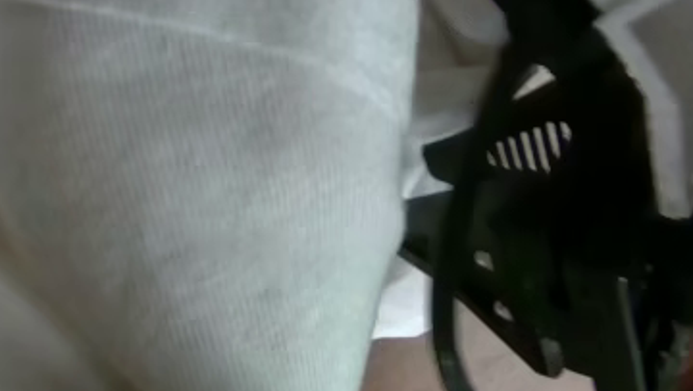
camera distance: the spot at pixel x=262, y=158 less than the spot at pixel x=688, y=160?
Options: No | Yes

Yes

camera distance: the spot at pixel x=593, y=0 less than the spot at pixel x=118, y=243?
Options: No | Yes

No

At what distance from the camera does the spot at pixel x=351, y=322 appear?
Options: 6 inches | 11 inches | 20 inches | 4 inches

4 inches

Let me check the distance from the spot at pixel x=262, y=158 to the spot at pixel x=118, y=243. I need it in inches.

1 inch

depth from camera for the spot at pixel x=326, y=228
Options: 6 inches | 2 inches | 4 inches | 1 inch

4 inches

